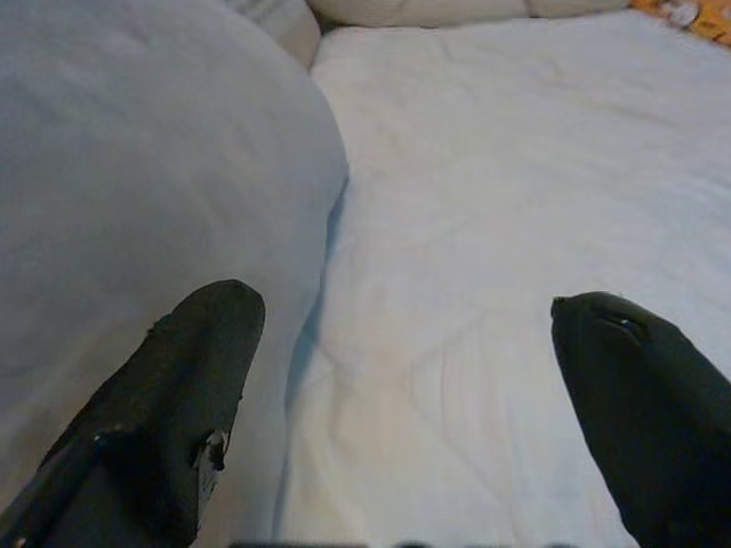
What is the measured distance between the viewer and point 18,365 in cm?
12.3

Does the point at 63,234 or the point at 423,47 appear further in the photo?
the point at 423,47

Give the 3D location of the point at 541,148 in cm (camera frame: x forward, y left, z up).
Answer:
(51.9, -19.0, 14.0)

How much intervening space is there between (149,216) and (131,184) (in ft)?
0.042

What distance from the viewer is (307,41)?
31.06 inches

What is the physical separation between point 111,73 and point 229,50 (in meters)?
0.115

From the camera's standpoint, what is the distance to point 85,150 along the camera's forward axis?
0.155 metres

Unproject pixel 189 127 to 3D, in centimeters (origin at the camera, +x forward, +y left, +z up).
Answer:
(20.3, 7.9, 6.4)

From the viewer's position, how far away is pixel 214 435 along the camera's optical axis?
7.7 centimetres

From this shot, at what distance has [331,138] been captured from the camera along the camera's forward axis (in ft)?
1.202

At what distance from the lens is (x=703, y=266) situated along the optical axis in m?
0.359

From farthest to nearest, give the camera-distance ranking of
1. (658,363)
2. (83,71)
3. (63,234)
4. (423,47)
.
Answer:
(423,47) > (83,71) > (63,234) > (658,363)

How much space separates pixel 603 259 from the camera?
36.7 centimetres

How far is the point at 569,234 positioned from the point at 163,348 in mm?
381

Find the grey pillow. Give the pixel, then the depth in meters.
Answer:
(136, 171), 0.165 meters

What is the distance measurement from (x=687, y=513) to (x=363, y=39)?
0.953 metres

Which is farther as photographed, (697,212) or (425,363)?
(697,212)

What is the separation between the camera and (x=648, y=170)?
47.6 centimetres
